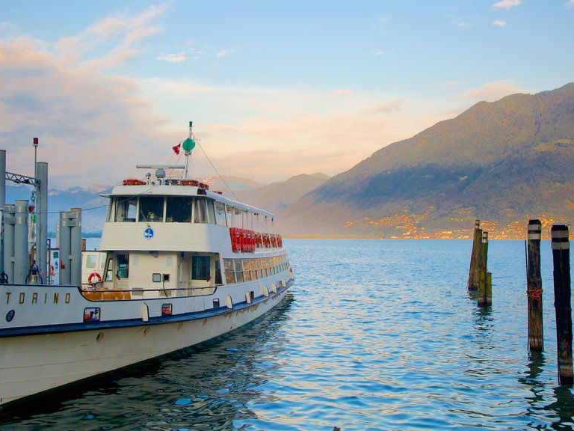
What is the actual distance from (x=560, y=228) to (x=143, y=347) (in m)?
13.0

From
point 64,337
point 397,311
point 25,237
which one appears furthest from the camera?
point 397,311

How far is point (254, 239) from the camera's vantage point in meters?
28.8

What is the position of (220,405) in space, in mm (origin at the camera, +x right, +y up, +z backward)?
(-1774, -5070, -15369)

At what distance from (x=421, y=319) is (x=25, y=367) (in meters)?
22.7

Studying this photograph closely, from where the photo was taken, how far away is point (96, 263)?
2825 cm

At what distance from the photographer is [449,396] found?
16658 mm

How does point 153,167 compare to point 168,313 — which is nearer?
point 168,313

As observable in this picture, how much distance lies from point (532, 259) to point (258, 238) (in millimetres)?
14614

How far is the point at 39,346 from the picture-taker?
47.4 ft

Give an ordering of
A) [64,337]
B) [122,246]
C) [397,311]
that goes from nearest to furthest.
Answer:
1. [64,337]
2. [122,246]
3. [397,311]

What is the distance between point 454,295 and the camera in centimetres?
4440

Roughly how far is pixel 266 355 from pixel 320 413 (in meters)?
6.91

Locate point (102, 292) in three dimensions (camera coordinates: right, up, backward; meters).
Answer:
(-6.22, -2.61, -19.17)

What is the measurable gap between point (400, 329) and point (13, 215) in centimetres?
1849

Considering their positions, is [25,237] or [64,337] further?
[25,237]

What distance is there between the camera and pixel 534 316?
21.1 m

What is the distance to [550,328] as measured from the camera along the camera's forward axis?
94.2ft

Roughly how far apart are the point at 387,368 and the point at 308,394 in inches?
176

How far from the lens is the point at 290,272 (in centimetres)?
4014

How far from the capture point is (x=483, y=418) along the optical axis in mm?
14847

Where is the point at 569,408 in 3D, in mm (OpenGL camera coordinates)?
(7509, -5137, -15852)

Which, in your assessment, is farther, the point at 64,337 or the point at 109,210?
the point at 109,210
